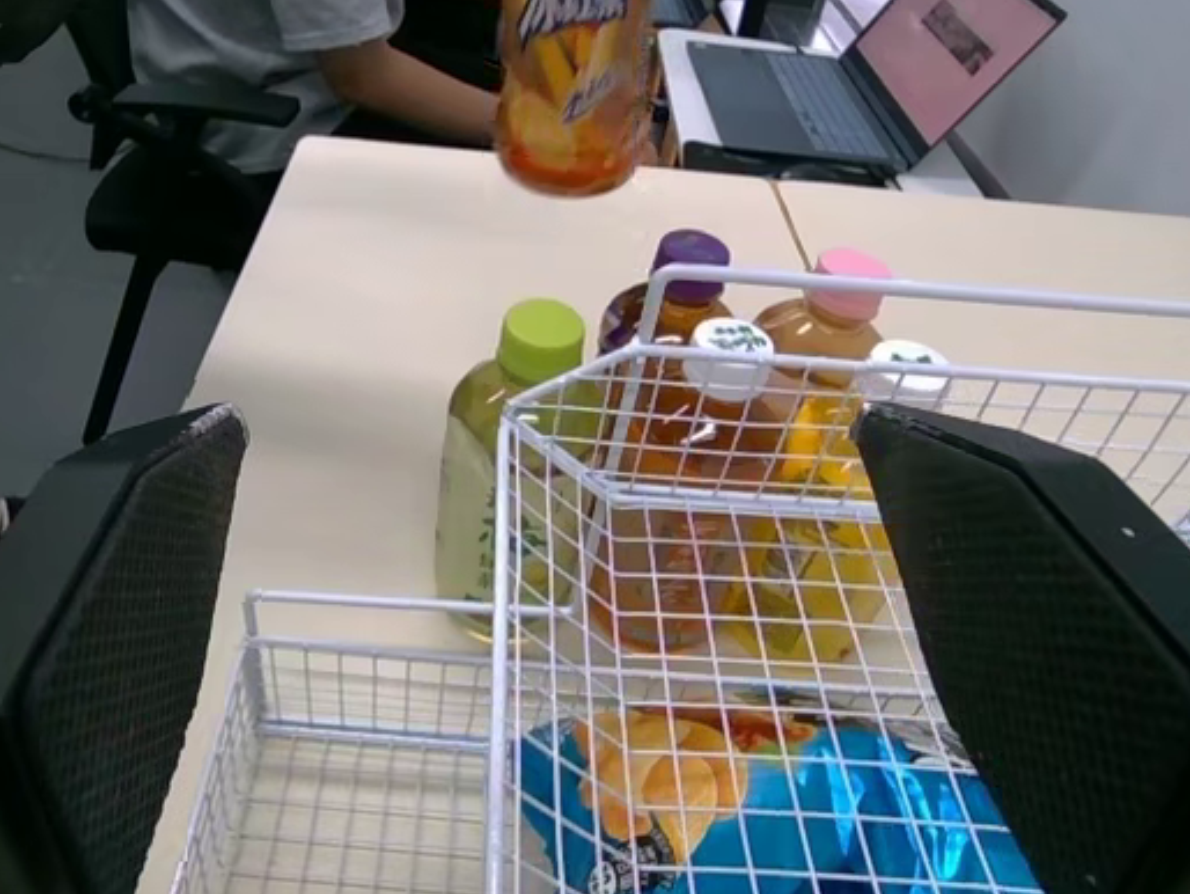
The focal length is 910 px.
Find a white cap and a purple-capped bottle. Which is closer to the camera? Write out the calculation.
White cap: at (732, 383), depth ≈ 32.3 cm
Purple-capped bottle: at (693, 302), depth ≈ 37.4 cm
Depths: 32.3 < 37.4
Answer: white cap
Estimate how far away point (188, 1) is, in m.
1.02
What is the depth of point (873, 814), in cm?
25.6
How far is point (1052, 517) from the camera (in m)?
0.07
